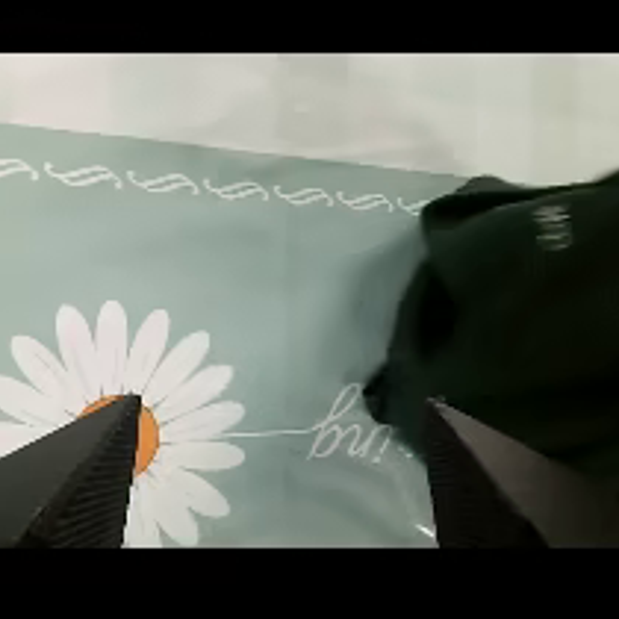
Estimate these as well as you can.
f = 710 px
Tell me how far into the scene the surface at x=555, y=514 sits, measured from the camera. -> 0.081 m.
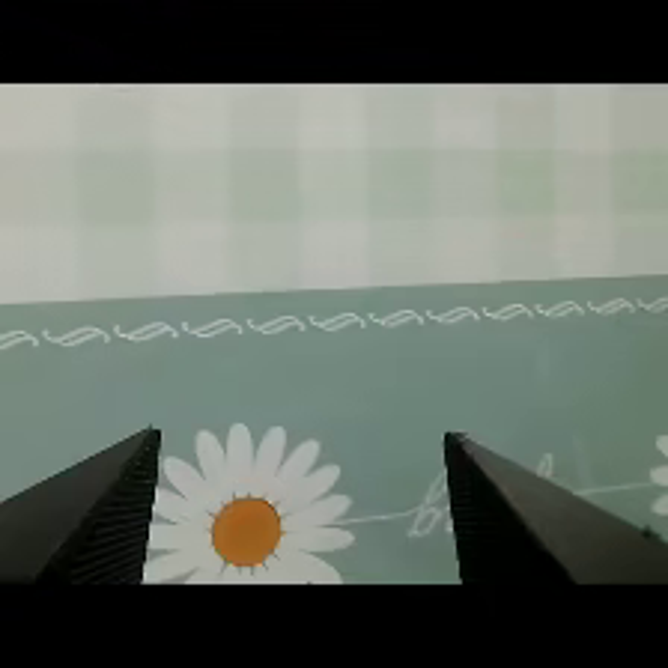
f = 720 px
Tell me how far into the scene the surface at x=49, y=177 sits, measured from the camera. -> 0.362 m.
